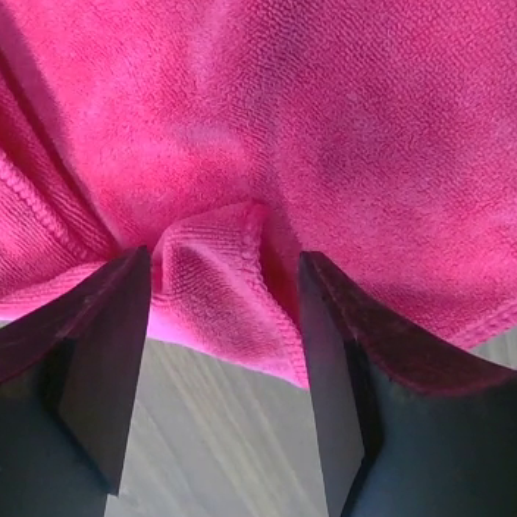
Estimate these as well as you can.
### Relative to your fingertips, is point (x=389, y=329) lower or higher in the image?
Lower

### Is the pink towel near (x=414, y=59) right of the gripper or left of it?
Right

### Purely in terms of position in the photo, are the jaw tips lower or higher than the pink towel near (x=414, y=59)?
Lower

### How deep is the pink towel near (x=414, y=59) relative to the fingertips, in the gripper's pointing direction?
32 millimeters

